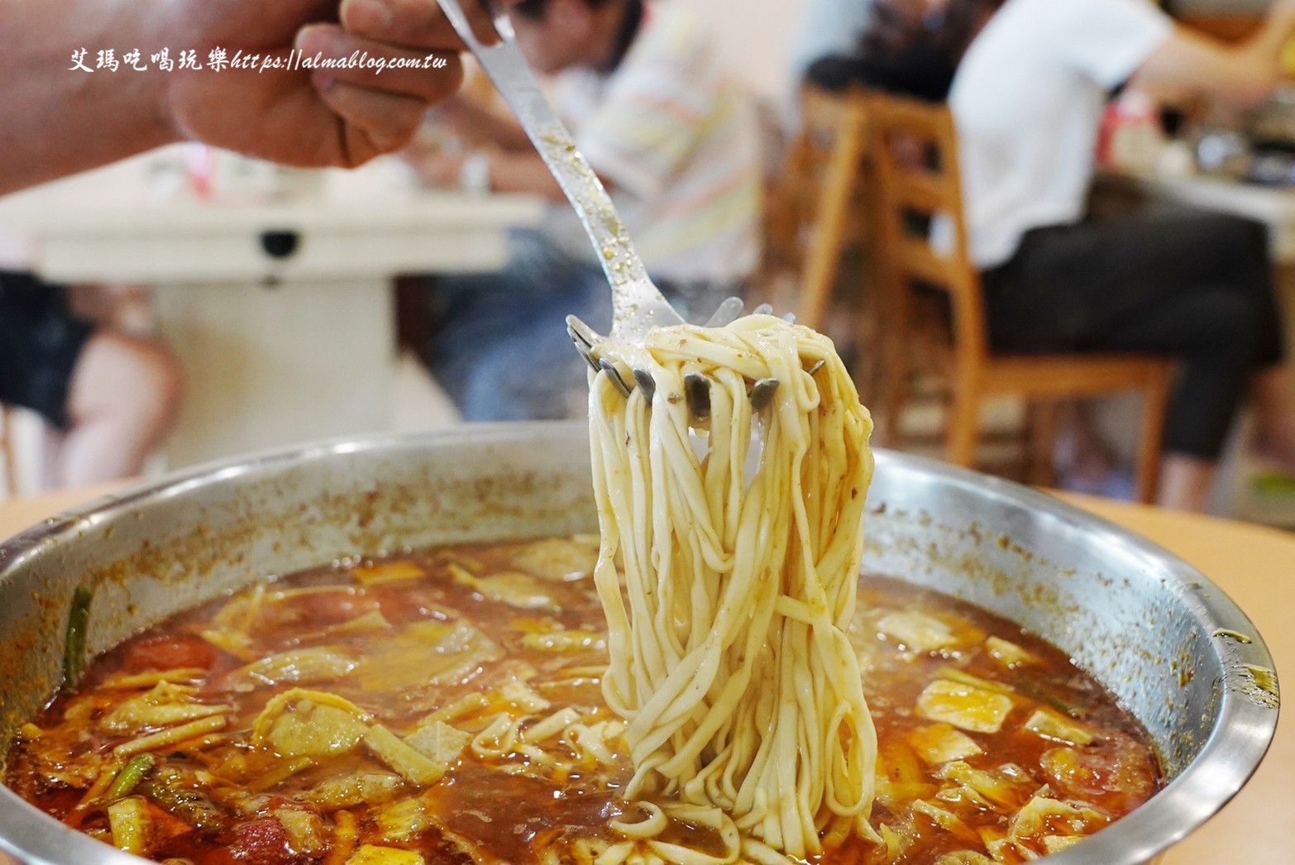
- Estimate how far from the lens the green onion at (77, 636) is.
(A) 577 mm (B) 1187 mm (C) 5023 mm (D) 2441 mm
- A
- The green onion at (77, 636) from the sliced vegetable at (158, 709), distance?
(A) 42 mm (B) 89 mm (C) 19 mm (D) 192 mm
- A
- Need depth of the sliced vegetable at (158, 709) from the camera.
(A) 1123 mm (B) 278 mm (C) 559 mm
- C
- Please report the distance between the lens and the tofu piece at (963, 706).
(A) 581 mm (B) 866 mm (C) 1924 mm (D) 1291 mm
- A
- the camera and the tomato piece at (169, 654) more than 1000 mm apart?
(A) Yes (B) No
- B
